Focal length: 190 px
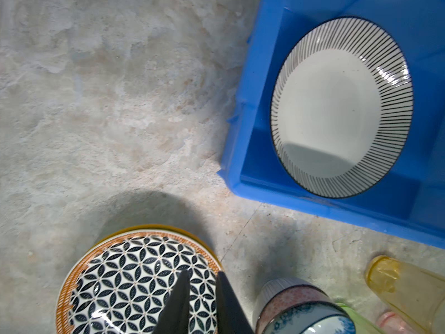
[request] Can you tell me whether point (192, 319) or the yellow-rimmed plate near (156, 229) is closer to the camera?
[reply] yellow-rimmed plate near (156, 229)
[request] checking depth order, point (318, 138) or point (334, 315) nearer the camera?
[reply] point (334, 315)
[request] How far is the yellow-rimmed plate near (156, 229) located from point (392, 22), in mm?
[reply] 361
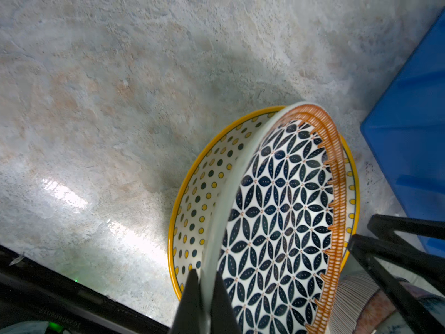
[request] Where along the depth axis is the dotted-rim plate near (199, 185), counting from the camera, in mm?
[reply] 129
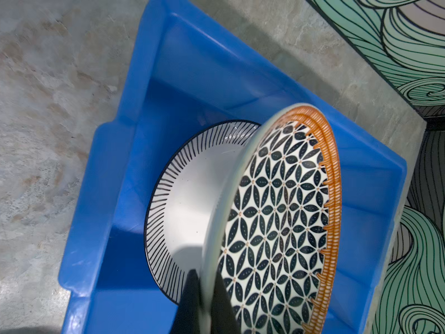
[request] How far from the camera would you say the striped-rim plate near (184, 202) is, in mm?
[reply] 203
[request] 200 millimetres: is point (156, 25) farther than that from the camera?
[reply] no
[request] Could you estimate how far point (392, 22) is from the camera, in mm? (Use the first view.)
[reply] 252
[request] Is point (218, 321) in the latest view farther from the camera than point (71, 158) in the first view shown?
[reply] no
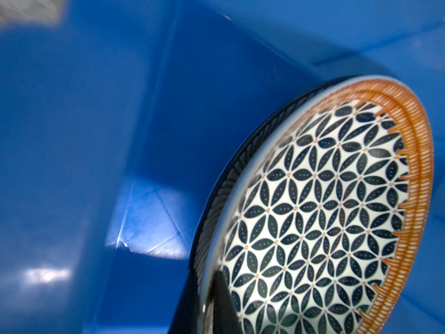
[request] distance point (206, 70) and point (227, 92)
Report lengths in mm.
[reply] 19
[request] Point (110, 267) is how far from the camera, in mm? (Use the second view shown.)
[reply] 149
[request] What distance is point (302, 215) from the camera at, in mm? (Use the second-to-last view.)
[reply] 213
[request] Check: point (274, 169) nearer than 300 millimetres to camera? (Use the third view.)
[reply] yes
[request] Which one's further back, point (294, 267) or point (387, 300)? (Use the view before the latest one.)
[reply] point (387, 300)
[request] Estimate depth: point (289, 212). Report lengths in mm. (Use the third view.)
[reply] 201
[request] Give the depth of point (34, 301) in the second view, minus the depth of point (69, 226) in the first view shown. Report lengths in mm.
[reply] -95
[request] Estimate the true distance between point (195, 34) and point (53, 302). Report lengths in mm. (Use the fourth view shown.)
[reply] 186
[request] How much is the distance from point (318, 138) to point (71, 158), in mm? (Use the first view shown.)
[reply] 329
